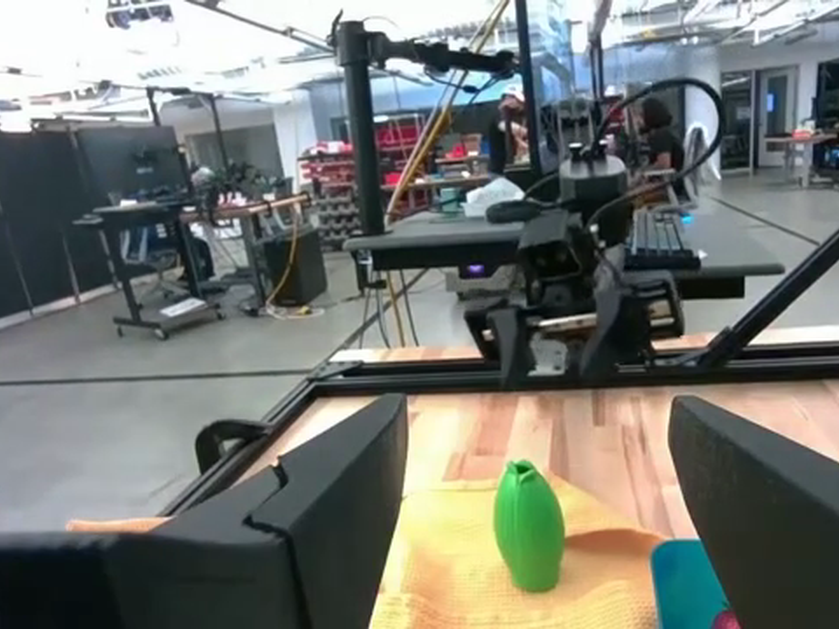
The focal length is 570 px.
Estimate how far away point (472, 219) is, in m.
1.152
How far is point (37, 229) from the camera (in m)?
4.679
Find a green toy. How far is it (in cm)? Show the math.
Location: (528, 525)
Edge pixels: (528, 462), (528, 591)
Size in the image = 591 - 462 = 129 px
Real size ≈ 9.1 cm
Depth = focal length · real size / size in the image = 570 · 9.1 / 129 = 40.2 cm
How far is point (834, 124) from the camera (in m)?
4.760
